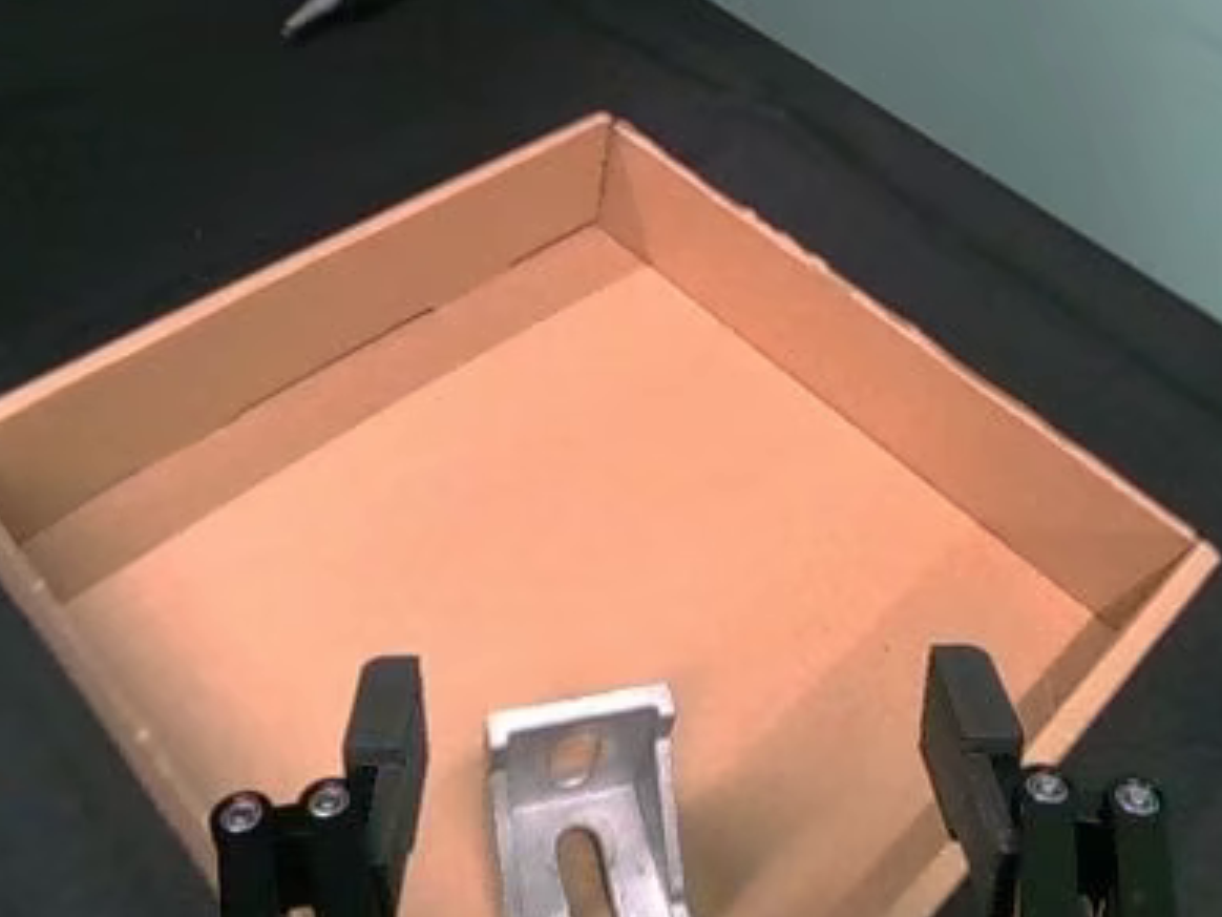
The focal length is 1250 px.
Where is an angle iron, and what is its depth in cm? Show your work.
Pixel: (587, 817)
Endpoints: (494, 838), (676, 818)
Apparent size = √((676 - 494)² + (838 - 818)²) = 183 px
Real size ≈ 3.5 cm
Distance from the camera = focal length · real size / apparent size = 1250 · 3.5 / 183 = 23.9 cm
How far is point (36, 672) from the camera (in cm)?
26.4
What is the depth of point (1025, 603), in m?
0.309
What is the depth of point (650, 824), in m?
0.240
